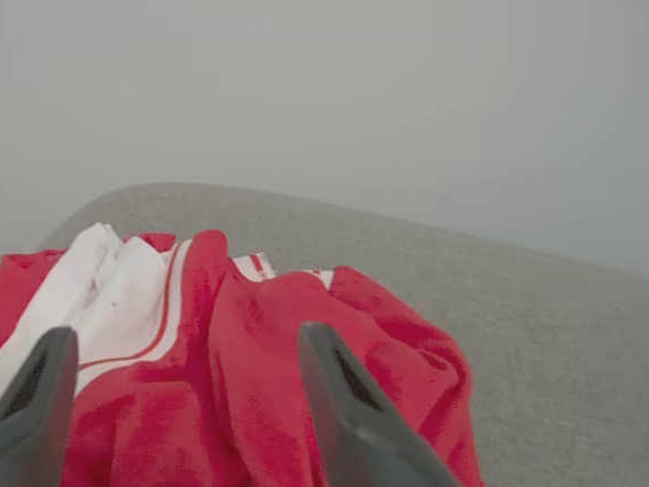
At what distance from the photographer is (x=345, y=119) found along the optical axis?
0.461 metres

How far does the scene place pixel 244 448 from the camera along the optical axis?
180 millimetres

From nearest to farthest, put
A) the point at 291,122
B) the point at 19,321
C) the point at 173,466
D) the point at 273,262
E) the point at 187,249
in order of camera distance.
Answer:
the point at 173,466 < the point at 19,321 < the point at 187,249 < the point at 273,262 < the point at 291,122

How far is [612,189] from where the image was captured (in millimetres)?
464

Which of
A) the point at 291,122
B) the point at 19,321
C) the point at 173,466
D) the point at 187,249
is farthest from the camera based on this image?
the point at 291,122

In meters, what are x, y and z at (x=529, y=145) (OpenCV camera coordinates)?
(0.145, -0.072, 0.452)

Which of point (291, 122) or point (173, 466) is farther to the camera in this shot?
point (291, 122)

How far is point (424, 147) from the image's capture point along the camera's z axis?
46.5 centimetres

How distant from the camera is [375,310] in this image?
23.8 centimetres

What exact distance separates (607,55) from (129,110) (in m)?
0.367

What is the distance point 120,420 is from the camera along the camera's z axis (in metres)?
0.186

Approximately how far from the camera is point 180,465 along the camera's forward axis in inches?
6.99

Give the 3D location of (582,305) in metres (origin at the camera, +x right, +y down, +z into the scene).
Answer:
(0.145, 0.036, 0.361)

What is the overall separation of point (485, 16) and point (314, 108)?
0.133 metres

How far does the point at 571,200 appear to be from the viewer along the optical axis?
473mm

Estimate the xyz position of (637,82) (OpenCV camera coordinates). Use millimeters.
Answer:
(200, -105, 417)

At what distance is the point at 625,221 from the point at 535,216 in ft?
0.202

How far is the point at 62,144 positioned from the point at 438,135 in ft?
1.190

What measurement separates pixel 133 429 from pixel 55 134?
441 millimetres

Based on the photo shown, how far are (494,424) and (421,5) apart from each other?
276 millimetres

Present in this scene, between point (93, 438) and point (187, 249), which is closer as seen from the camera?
point (93, 438)

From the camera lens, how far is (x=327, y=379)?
0.087 metres

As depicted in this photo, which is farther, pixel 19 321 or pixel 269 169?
pixel 269 169
